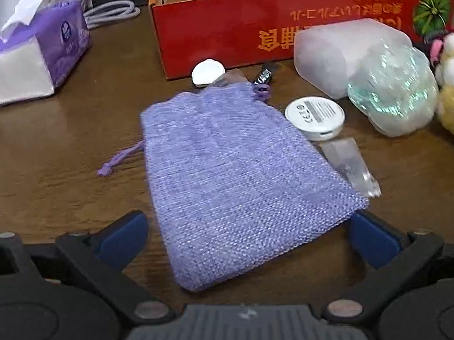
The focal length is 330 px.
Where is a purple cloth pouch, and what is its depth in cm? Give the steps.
Location: (237, 181)
Edge pixels: (153, 207), (310, 143)
Size in pixels = √((310 - 153)² + (207 - 143)²) = 170 px
True size ≈ 9.6 cm
Depth = focal length · true size / size in pixels = 330 · 9.6 / 170 = 18.6 cm
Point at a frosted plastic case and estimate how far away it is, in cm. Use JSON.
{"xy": [339, 48], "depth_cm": 23.3}
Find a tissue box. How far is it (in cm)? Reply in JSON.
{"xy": [29, 56], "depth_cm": 26.6}
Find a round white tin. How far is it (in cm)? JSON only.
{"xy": [315, 111], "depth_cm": 22.3}
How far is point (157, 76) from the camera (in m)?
0.304
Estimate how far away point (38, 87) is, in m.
0.287
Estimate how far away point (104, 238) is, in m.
0.102
